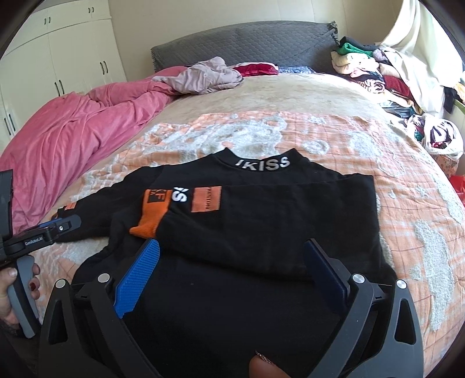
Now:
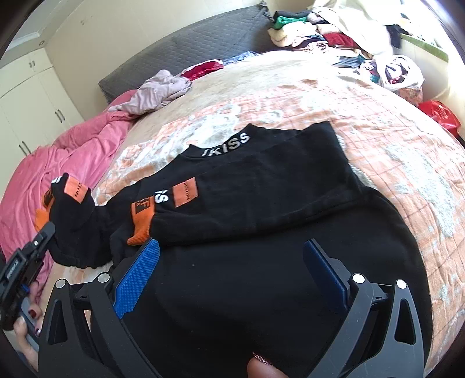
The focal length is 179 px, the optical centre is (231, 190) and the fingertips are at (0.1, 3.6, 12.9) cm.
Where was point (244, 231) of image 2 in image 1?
[254, 268]
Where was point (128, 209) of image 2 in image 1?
[140, 193]
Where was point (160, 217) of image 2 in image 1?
[171, 219]
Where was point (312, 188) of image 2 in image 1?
[335, 247]
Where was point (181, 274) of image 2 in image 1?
[175, 288]
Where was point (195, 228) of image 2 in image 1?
[205, 246]
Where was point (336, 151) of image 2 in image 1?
[371, 215]
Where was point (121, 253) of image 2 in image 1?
[120, 238]
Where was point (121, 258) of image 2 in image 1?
[118, 243]
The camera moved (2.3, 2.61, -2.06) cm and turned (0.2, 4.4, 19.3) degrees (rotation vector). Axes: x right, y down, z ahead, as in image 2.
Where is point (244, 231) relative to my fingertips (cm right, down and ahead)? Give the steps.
Match in image 1: (254, 268)
Lens distortion: too large to triangulate
Estimated depth ≈ 19.4 cm
Right of the camera = (x - centre x) × depth / focal length = (244 - 231) × 19.4 / 179 = 1.4 cm
Down from the camera = (y - centre y) × depth / focal length = (231 - 190) × 19.4 / 179 = 4.4 cm
From the fingertips = (right, down, depth) - fingertips = (1.4, 4.4, 19.4) - (0.1, 3.6, 12.9) = (1.3, 0.8, 6.5) cm
Between the fingers? no
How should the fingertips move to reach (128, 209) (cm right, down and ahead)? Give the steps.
Match in image 1: (140, 193)
Lens distortion: noticeable, but triangulation still works here
With the camera's turn undone = (140, 193) rotated by (-0.2, -4.4, -19.3) degrees = (129, 227)
Parallax in y = 227 - 209 = 18 px
Pixels from centre = 227 - 190 = 37 px
Depth = (focal length × move down - pixels from centre × move ahead) / parallax = (179 × 2.61 - 37 × (-2.06)) / 18 = (467.19 - (-76.22)) / 18 = 543.41 / 18 = 30.2 cm
Right of the camera ≈ -19.8 cm
Down from the camera ≈ 3.6 cm
From the fingertips = (right, down, depth) - fingertips = (-19.8, 3.6, 30.2) - (0.1, 3.6, 12.9) = (-19.9, 0.0, 17.3) cm
Between the fingers? no
